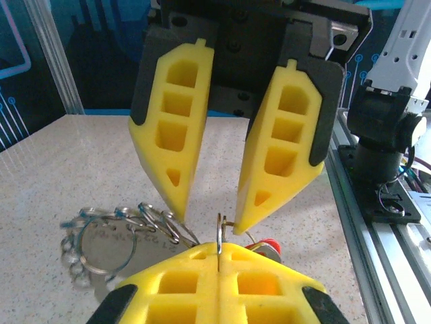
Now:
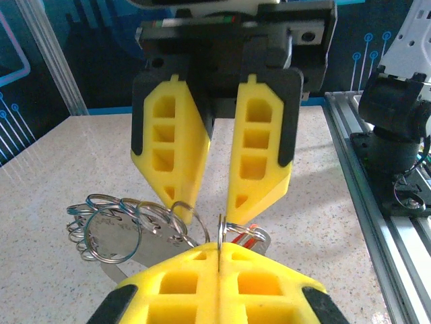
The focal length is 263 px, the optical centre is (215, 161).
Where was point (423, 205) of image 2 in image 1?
[402, 212]
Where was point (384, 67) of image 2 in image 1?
[371, 81]
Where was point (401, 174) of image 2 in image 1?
[383, 184]
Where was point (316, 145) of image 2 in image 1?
hidden
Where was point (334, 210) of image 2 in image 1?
[319, 214]
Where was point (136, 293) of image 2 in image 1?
on the gripper
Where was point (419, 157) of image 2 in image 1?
[402, 170]
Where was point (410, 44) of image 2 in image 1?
[395, 60]
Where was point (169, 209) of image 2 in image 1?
moved
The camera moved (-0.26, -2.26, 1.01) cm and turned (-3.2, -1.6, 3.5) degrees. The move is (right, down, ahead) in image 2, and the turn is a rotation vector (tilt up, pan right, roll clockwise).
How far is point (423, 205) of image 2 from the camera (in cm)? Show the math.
Match in image 1: (402, 212)
Lens distortion: small
Without the rotation = (402, 212) rotated by (3.2, 1.6, -3.5) degrees = (414, 186)
Parallax in y = 186 - 205 = -19 px
Pixels from centre = 186 - 161 = 25 px
Depth = (focal length · move down - pixels from centre · move ahead) / parallax = (263 · (-2.26) - 25 · 1.01) / (-19) = (-594.38 - 25.25) / (-19) = -619.63 / (-19) = 32.6 cm
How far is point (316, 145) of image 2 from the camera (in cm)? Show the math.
Match in image 1: hidden, so can't triangulate
Depth ≈ 48.6 cm
